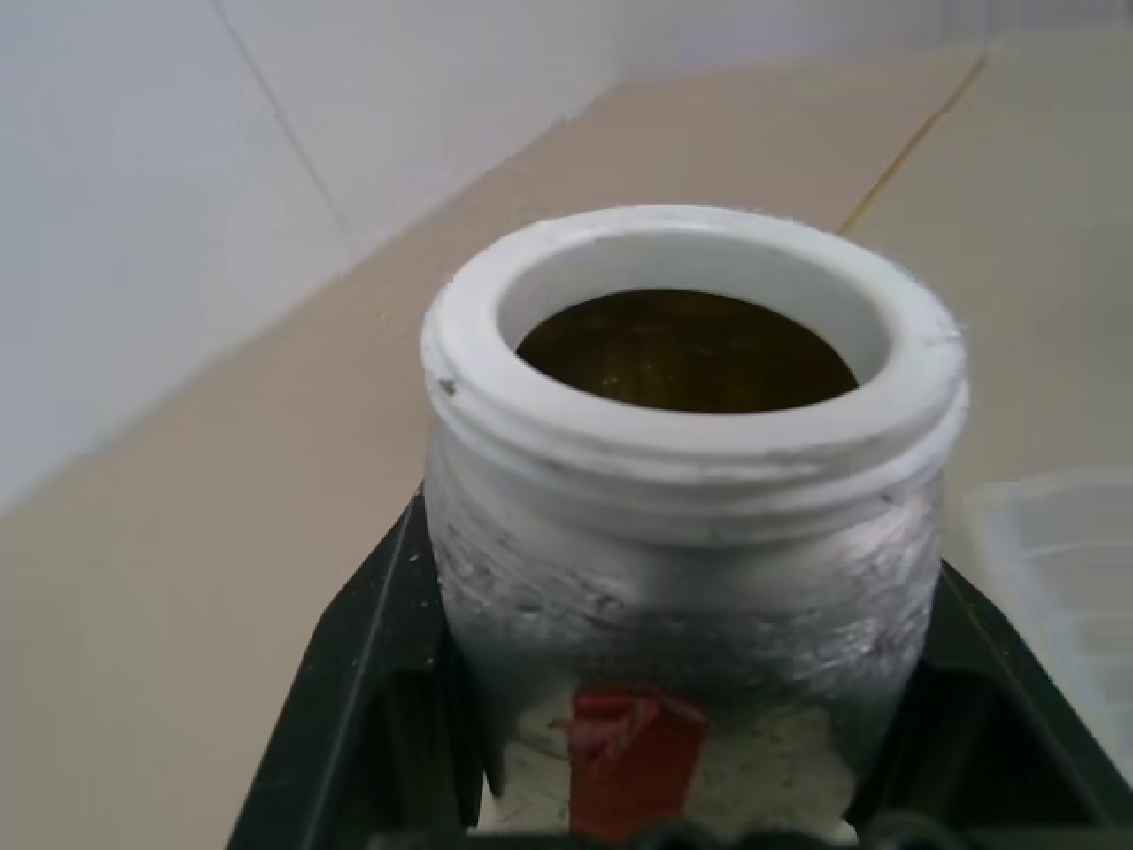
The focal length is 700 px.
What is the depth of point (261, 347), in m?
0.510
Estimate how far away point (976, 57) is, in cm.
55.6
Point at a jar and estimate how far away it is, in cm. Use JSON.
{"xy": [730, 562], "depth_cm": 5.1}
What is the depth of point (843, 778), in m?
0.063
